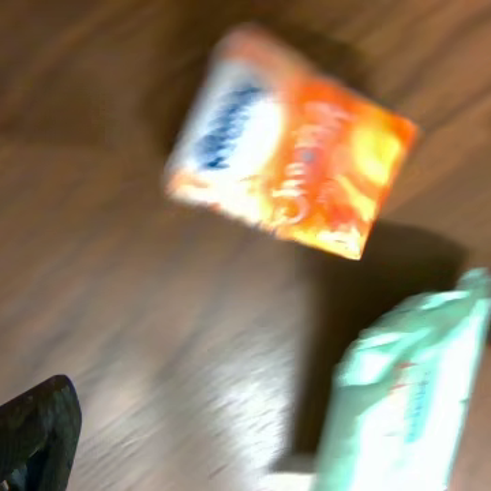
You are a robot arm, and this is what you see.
### If you guide a person sharing the camera's view toward the pale green pouch by clock directions, with 12 straight ahead, is it closer to 3 o'clock or 9 o'clock?
3 o'clock

### Measuring in pixels up from the bottom edge of the photo, is the pale green pouch at a lesser height than the orange packet at (288, 142)?
yes

### In a selfie-style mirrored version of this photo, is the pale green pouch on the right side?
no

### If the image is covered over from the bottom upward, is the pale green pouch hidden before the orange packet at (288, 142)?
yes

